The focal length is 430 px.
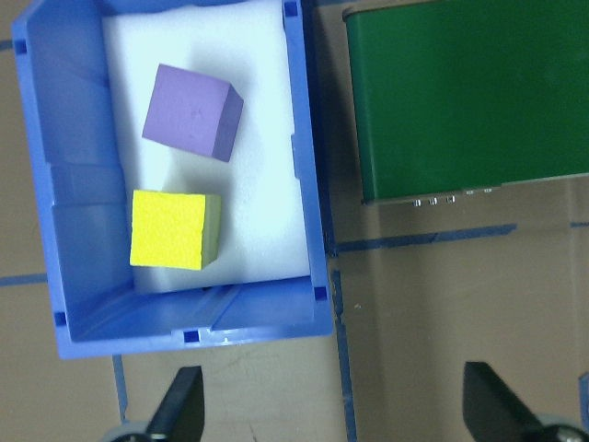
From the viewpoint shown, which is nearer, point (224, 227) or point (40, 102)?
point (40, 102)

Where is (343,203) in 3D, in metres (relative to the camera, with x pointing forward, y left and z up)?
(0.395, -0.042, 0.016)

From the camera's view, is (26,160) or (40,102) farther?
(26,160)

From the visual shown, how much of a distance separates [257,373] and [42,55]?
0.323m

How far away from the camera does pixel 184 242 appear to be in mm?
332

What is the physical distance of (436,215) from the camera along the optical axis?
39.0 cm

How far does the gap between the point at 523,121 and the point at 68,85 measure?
1.175ft

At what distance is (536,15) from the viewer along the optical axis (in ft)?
1.084

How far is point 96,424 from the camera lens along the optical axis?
42.9cm

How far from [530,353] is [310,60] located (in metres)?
0.337

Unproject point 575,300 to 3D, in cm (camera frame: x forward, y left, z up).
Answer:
(38.9, -25.4, -7.2)

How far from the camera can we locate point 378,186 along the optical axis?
0.340 m

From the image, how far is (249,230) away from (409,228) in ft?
0.481

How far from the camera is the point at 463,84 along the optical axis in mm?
335

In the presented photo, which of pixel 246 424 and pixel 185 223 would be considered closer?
pixel 185 223

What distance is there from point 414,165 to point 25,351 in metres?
0.416

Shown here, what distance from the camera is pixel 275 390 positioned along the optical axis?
414 millimetres

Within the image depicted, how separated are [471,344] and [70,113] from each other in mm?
399

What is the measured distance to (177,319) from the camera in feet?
1.005

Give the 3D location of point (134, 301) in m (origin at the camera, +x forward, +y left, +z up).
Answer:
(0.368, 0.141, -0.069)

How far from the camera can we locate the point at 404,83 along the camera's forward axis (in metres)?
0.338
